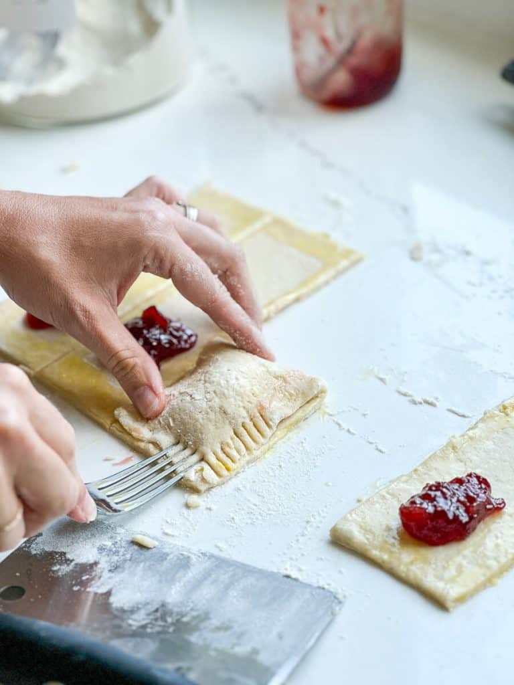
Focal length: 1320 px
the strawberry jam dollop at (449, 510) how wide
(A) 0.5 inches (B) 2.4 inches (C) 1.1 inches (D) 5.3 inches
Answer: C
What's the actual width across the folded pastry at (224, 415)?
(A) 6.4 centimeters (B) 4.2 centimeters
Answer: A
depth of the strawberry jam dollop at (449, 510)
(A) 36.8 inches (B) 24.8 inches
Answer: B
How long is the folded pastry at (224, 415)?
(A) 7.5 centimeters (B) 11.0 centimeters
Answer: B
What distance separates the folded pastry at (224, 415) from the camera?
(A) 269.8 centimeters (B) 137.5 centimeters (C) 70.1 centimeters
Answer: C
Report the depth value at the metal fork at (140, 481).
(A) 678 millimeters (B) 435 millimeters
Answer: A
